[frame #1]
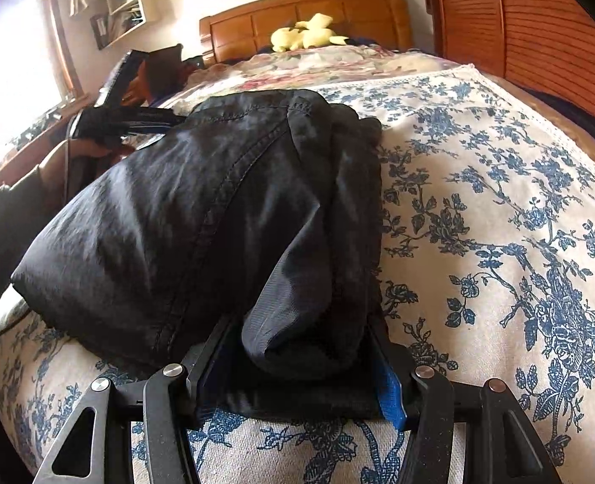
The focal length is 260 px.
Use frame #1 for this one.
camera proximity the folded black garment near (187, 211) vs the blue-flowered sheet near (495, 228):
folded black garment
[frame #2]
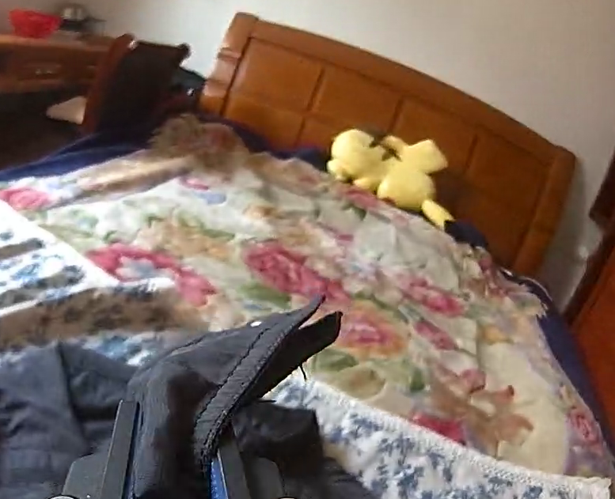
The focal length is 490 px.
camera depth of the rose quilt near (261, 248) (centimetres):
105.1
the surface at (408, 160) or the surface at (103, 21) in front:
surface at (408, 160)
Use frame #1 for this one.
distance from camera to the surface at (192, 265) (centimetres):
10.6
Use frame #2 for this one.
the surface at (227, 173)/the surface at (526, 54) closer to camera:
surface at (227, 173)
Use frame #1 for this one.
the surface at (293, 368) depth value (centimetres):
8.5
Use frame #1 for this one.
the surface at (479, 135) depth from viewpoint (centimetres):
25.3
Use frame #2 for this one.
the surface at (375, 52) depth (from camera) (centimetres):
179.1
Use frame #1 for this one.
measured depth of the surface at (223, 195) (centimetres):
11.5
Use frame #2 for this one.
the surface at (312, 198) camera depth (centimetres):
147.1
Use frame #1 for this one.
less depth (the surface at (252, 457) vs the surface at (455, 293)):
surface at (252, 457)
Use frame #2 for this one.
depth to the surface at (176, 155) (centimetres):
139.2
